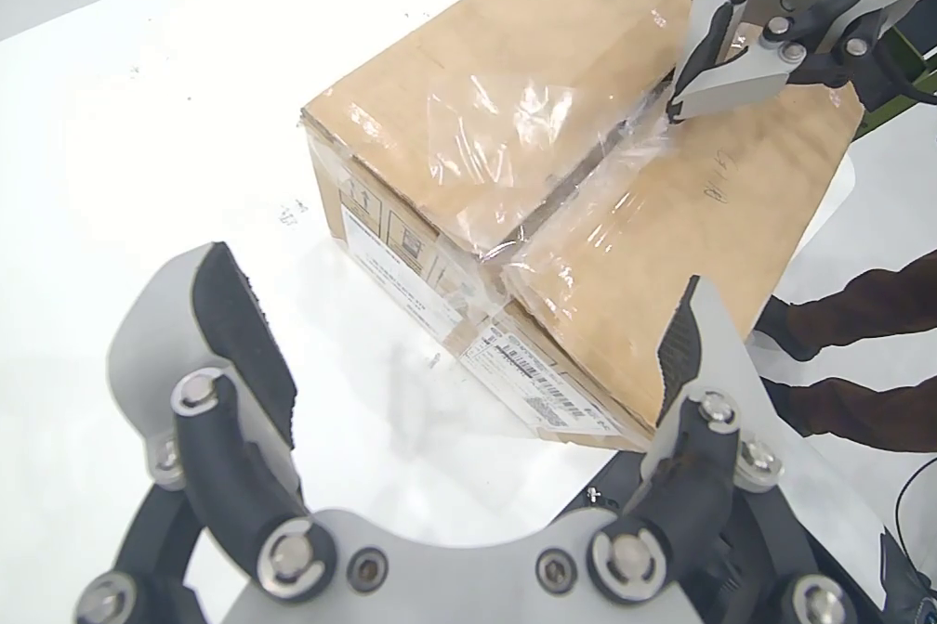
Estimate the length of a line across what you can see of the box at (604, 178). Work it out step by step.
Actual size ≈ 23.8 cm
Opposite edges: (431, 19), (755, 317)
Size in the image = √((755 - 431)² + (317 - 19)²) = 440 px
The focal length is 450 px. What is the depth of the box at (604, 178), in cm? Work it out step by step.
Distance = focal length · actual size / size in the image = 450 · 23.8 / 440 = 24.3 cm
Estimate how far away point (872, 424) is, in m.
0.773
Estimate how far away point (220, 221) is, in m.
0.353
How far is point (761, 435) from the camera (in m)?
0.081
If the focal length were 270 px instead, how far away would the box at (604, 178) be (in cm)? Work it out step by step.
Distance = focal length · actual size / size in the image = 270 · 23.8 / 440 = 14.6 cm
